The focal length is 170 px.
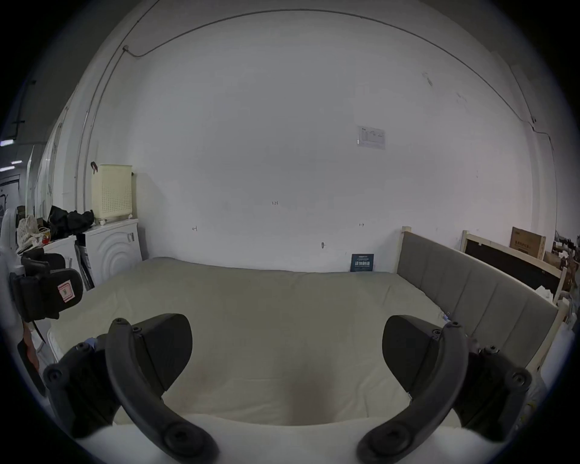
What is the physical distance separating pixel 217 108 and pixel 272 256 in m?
1.206

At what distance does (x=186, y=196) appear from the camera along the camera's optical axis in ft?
3.791

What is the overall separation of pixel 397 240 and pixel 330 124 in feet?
3.193

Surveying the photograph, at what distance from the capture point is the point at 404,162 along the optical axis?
1030mm

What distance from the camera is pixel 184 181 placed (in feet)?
3.714

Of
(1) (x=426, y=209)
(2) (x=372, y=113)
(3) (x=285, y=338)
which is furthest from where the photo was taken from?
(1) (x=426, y=209)

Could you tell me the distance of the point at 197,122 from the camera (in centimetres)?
102.9

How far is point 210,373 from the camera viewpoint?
35.7 centimetres

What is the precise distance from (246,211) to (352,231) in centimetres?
75.5

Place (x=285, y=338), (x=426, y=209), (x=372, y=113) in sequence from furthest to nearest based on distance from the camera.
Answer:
1. (x=426, y=209)
2. (x=372, y=113)
3. (x=285, y=338)

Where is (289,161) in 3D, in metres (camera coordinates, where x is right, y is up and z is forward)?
(-0.003, 0.470, 1.078)

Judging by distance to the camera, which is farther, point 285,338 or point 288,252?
point 288,252

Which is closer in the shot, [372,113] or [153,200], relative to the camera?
[372,113]

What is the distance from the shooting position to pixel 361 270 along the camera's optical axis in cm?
119.1

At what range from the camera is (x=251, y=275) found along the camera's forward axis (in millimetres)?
1067

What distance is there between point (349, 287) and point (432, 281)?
0.474 metres

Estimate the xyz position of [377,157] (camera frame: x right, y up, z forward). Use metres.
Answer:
(0.615, 0.525, 1.040)

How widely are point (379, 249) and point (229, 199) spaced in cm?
114.8

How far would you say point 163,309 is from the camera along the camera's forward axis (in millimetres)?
597

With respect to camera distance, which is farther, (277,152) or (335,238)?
(335,238)

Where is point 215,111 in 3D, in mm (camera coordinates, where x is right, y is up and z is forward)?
(-562, 913, 1009)

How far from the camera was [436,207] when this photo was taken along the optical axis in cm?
107.1

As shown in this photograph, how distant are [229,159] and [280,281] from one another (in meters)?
0.890
